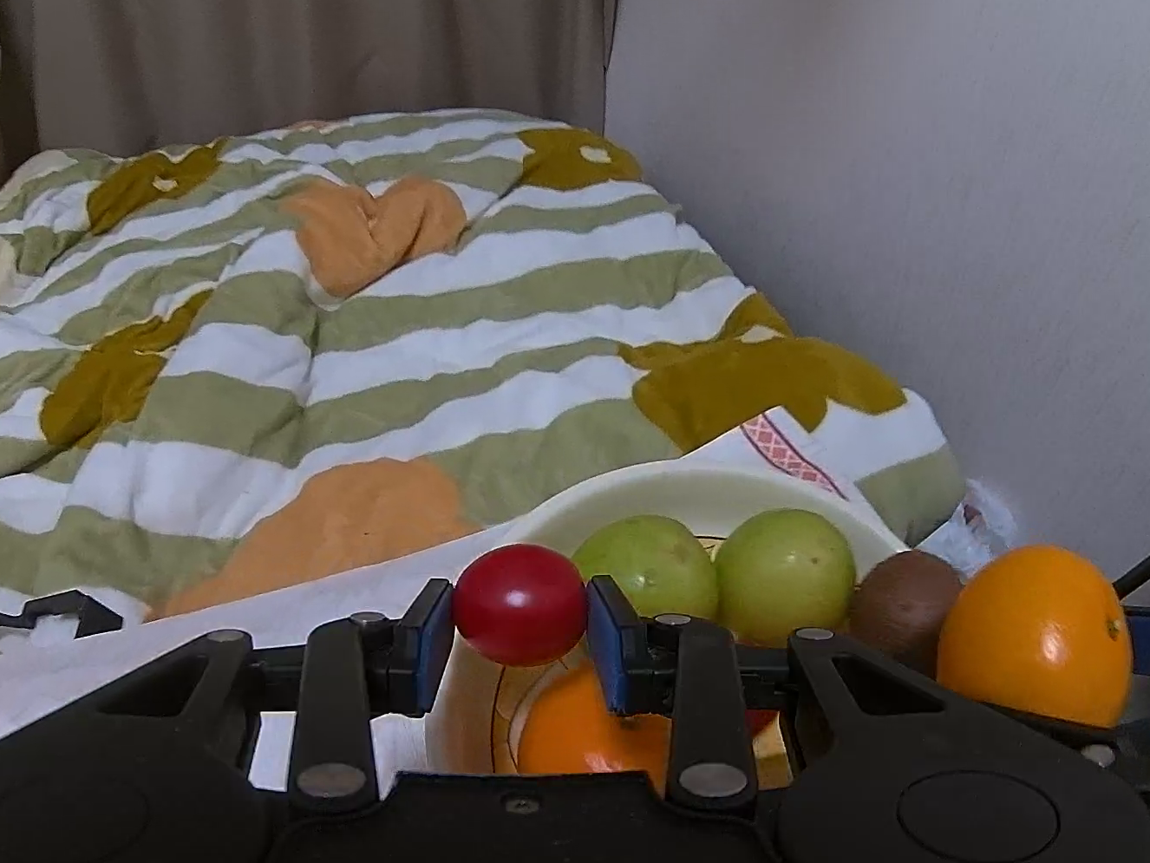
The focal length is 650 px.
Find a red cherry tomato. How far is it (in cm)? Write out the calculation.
Location: (519, 604)
Endpoints: (520, 544), (520, 667)
Span in the image = 667 − 544 = 123 px
Actual span ≈ 2.9 cm
Depth = focal length × actual span / span in the image = 650 × 2.9 / 123 = 15.3 cm
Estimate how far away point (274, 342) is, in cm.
56.4
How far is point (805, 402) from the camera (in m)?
0.45
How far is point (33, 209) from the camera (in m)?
0.73
